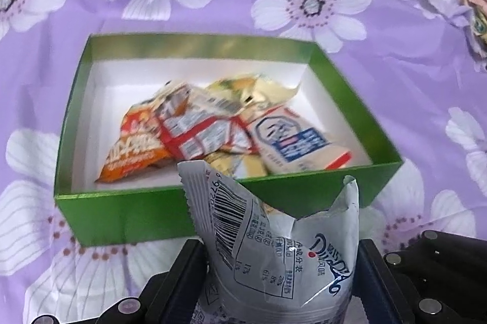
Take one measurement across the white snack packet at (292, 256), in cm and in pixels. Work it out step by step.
Real span ≈ 4.9 cm
Edge pixels: (206, 247), (355, 263)
Span in pixels = √((355 − 206)² + (263 − 247)²) = 150 px
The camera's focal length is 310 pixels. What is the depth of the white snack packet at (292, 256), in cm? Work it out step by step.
Distance from the camera = focal length × real span ÷ span in pixels = 310 × 4.9 ÷ 150 = 10.1 cm
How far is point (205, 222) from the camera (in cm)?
9.9
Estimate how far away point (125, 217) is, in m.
0.182
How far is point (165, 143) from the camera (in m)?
0.227
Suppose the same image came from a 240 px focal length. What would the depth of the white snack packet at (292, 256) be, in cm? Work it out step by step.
Distance from the camera = focal length × real span ÷ span in pixels = 240 × 4.9 ÷ 150 = 7.8 cm
